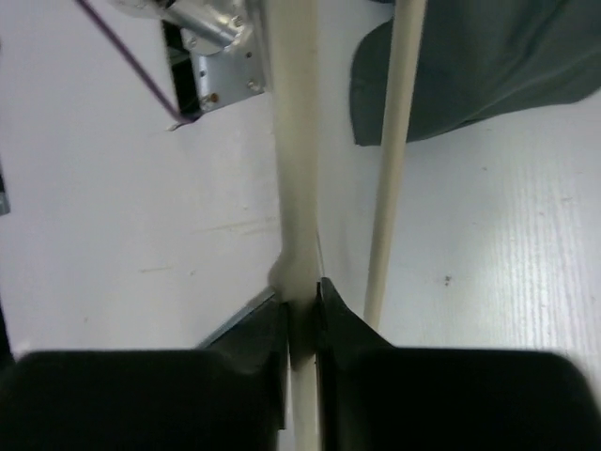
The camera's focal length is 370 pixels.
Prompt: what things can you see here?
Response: two beige bars, dark fabric, metal hardware, black gripper fingers, a pale surface

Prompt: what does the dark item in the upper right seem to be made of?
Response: it looks like it's made of fabric.

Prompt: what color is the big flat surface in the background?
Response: white

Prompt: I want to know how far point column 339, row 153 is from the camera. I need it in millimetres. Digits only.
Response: 348

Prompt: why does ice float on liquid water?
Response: it's less dense than water

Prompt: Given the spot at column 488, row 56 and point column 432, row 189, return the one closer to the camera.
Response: spot at column 488, row 56

